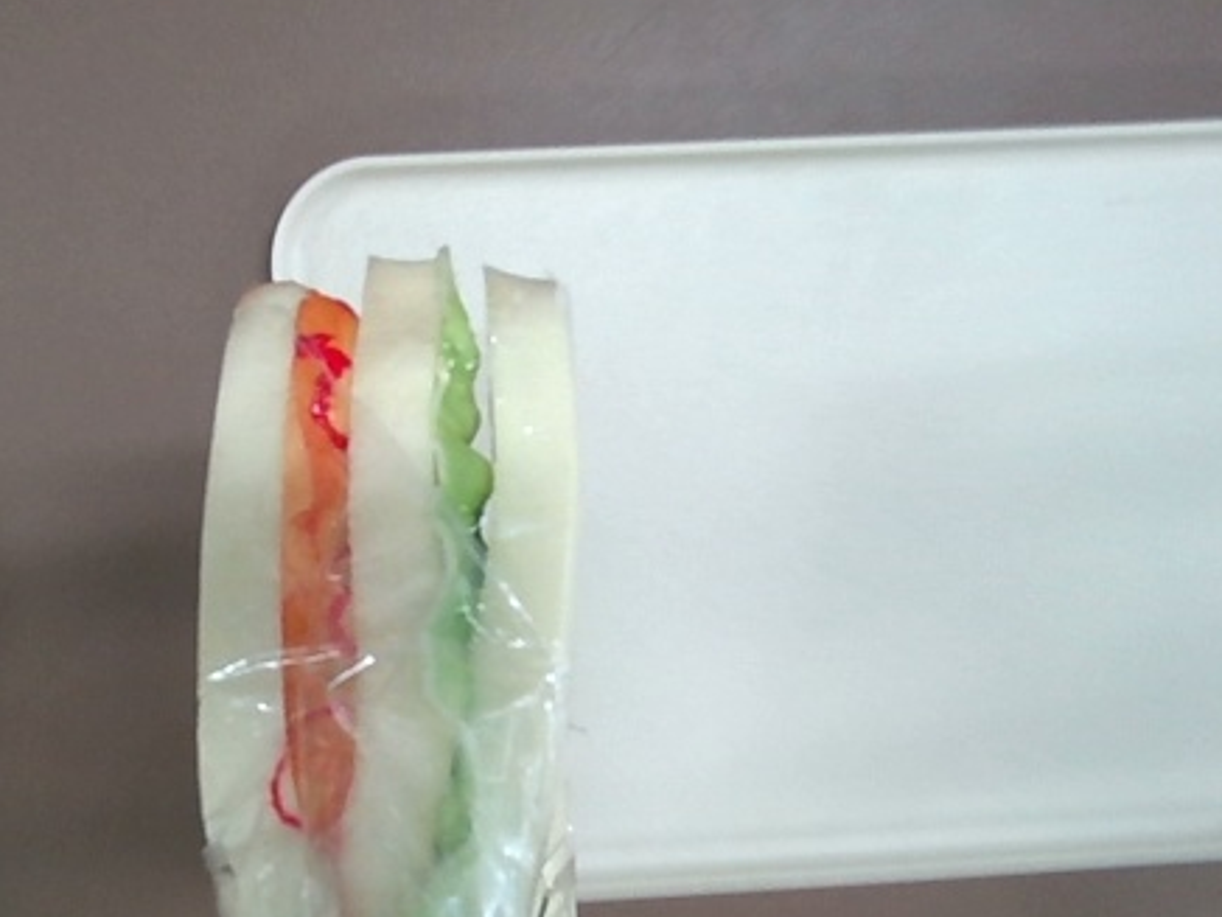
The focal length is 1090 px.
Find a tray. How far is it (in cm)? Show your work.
Pixel: (990, 503)
Edge pixels: (825, 140), (857, 882)
Size in pixels = sqrt((857 - 825)^2 + (882 - 140)^2) = 743 px
Actual size: about 26.7 cm
Depth = focal length * actual size / size in pixels = 1090 * 26.7 / 743 = 39.2 cm
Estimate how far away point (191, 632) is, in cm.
38.6
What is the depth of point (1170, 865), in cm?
41.9
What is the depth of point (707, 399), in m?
0.368
